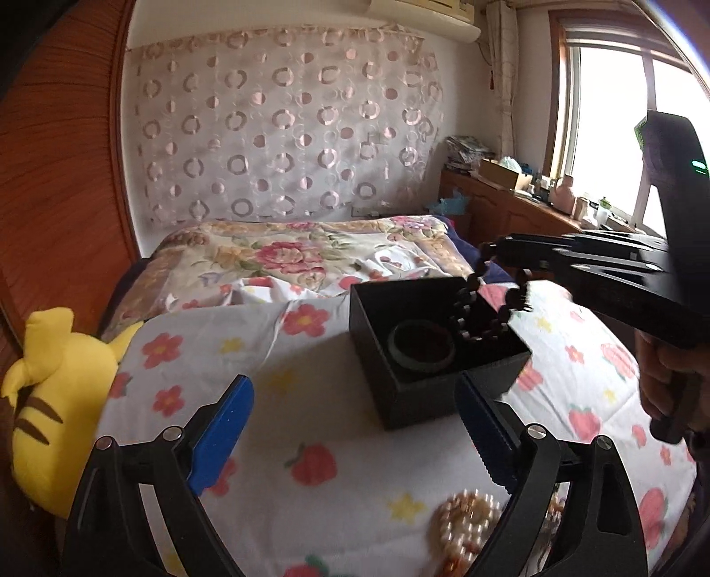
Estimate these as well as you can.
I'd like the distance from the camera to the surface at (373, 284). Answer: 0.262 meters.
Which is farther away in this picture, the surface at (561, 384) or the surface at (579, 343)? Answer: The surface at (579, 343).
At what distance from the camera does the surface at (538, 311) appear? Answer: 0.340 meters.
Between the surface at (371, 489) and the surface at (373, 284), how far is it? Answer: 0.181 meters.
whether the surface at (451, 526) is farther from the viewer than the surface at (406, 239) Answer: No.
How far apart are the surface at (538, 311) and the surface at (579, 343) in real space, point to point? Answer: 0.084 meters.
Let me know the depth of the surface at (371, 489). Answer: 0.157 meters.
